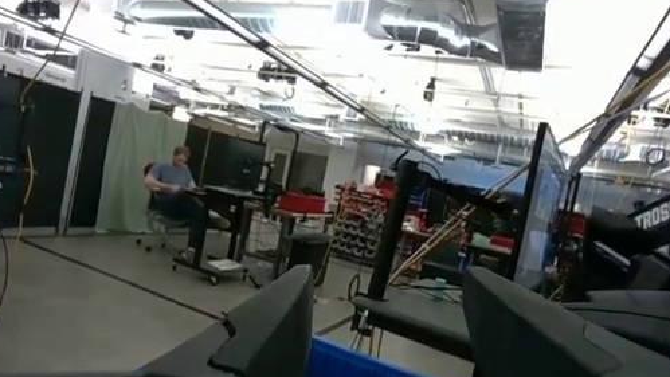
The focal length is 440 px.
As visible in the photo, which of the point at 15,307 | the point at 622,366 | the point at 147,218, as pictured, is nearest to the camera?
the point at 622,366

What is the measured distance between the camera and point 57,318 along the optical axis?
303.3 cm

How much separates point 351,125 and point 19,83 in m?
3.645

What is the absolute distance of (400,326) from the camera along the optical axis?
1142mm

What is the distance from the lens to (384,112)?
18.647 ft

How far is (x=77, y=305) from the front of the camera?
3.329 meters

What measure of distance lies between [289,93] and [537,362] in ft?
19.039

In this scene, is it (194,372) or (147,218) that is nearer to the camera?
(194,372)

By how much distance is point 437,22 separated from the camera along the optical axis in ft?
12.118

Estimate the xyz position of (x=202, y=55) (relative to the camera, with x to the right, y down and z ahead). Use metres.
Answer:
(-1.674, -1.673, 5.611)

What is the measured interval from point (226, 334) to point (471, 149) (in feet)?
19.010

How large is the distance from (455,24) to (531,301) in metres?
3.973

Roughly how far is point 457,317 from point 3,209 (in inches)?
114.63

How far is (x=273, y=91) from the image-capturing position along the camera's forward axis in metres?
5.690

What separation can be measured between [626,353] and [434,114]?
5758 mm

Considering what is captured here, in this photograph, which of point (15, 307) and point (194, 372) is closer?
point (194, 372)

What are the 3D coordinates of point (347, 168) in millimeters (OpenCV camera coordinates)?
(160, -259, 5717)

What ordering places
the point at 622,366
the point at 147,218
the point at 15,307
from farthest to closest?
1. the point at 147,218
2. the point at 15,307
3. the point at 622,366

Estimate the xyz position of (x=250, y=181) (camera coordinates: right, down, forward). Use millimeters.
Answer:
(-1008, -76, 5254)

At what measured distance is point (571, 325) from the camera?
0.070 m

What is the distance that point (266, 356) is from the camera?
0.216ft

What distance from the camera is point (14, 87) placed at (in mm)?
2851
